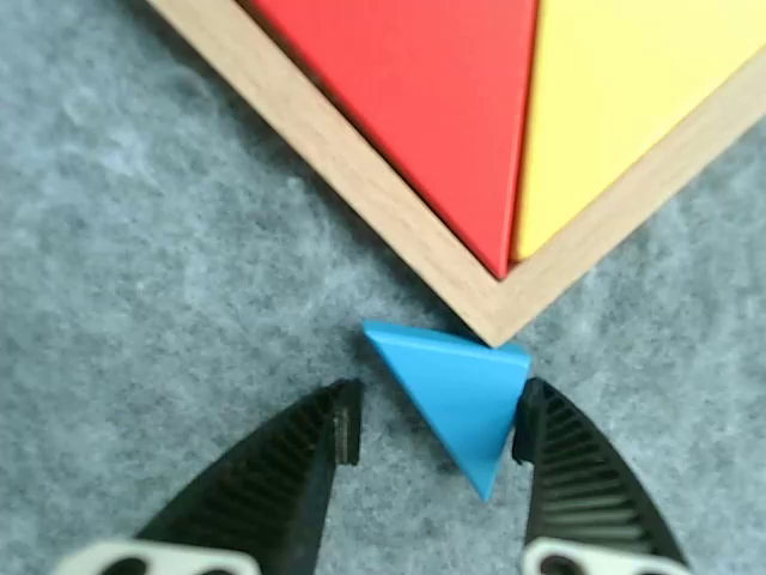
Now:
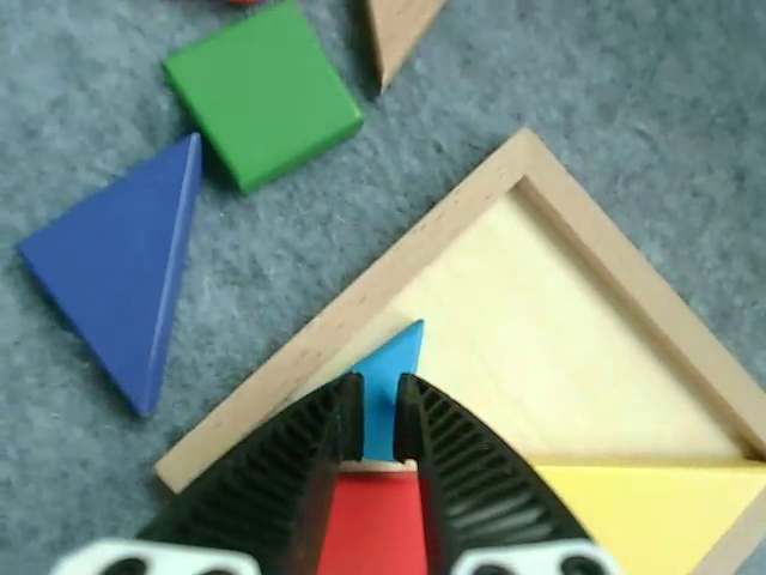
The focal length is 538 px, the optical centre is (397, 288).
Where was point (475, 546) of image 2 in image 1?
on the gripper
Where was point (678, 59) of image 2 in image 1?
out of view
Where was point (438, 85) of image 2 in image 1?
out of view
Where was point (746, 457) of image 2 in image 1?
out of view
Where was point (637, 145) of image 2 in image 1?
out of view
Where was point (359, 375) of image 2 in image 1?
on the gripper
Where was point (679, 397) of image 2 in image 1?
out of view
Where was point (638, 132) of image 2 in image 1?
out of view
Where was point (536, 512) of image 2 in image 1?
on the gripper
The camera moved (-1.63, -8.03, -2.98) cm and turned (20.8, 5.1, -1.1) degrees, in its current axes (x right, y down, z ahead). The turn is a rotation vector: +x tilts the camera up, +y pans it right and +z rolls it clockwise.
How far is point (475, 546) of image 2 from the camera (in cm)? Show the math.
In image 1: it moves with the camera, so can't triangulate
Depth by eye ~ 7.8 cm
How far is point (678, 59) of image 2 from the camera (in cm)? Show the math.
In image 1: out of view, so can't triangulate
Depth by eye ~ 15.7 cm
